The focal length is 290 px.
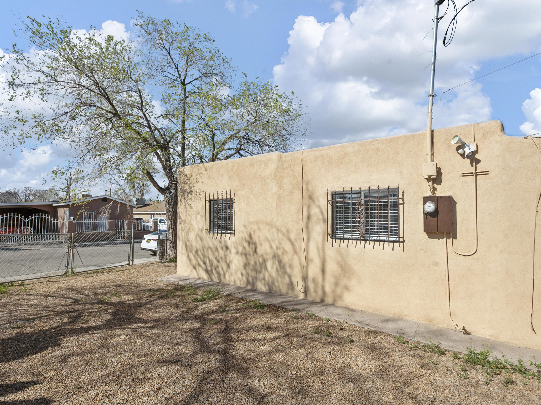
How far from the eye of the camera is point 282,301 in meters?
5.93

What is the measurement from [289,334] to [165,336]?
1.82 m

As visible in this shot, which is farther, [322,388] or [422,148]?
[422,148]

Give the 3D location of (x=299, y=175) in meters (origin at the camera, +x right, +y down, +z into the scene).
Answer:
(0.61, -0.56, 6.14)

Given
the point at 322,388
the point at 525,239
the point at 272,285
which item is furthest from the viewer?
the point at 272,285

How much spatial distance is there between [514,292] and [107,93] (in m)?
11.5

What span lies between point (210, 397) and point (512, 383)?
3.17 meters

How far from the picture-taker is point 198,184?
26.9ft

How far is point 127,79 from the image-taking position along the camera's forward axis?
9684 mm

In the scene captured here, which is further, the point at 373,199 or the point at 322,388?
the point at 373,199

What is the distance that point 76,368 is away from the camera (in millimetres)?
3422

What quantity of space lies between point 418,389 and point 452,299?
6.48 feet

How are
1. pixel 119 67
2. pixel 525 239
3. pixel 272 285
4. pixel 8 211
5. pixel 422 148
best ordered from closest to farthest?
pixel 525 239
pixel 422 148
pixel 272 285
pixel 119 67
pixel 8 211

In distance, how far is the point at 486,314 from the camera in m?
4.14

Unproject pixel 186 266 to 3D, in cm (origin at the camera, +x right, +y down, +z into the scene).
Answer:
(-243, 185, 853)

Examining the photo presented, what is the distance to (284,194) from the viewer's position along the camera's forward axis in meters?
6.35

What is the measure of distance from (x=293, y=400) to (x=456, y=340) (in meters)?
2.70

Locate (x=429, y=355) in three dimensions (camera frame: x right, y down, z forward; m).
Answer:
(2.01, 1.94, 3.63)

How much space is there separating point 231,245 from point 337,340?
12.6ft

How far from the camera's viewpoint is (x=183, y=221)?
8.65m

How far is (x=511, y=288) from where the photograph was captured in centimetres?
397

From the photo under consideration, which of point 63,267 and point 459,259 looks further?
point 63,267

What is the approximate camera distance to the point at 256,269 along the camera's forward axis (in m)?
6.84
